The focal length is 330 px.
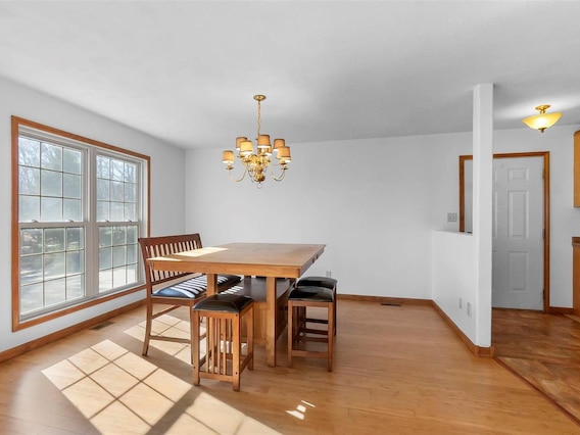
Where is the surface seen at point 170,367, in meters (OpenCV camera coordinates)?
(-0.97, 1.20, 2.59)

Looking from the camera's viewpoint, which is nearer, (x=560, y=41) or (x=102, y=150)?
(x=560, y=41)

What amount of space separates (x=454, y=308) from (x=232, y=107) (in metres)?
3.17

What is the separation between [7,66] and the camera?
2.44 metres

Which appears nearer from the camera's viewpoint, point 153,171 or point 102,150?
point 102,150

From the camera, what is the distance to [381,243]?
4.75 metres

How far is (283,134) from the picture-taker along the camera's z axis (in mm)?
4480

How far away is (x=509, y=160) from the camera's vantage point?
441 cm

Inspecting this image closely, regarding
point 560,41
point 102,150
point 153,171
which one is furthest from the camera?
point 153,171

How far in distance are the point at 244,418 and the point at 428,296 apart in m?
3.43

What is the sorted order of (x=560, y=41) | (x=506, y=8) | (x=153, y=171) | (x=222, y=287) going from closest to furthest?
(x=506, y=8), (x=560, y=41), (x=222, y=287), (x=153, y=171)

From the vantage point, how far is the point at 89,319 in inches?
138

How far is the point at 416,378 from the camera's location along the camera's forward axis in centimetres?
249

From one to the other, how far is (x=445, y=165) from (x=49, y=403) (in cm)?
486

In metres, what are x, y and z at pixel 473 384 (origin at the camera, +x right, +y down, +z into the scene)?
(1.32, 1.20, 2.42)

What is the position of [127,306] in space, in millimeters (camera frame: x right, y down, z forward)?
(-2076, 1136, 4076)

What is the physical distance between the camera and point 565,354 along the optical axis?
2.98m

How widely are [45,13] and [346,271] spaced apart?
4225mm

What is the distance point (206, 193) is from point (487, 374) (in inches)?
171

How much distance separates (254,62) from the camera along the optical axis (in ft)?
7.99

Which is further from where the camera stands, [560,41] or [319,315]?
[319,315]

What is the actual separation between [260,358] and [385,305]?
2318 mm

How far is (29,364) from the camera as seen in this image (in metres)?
2.59
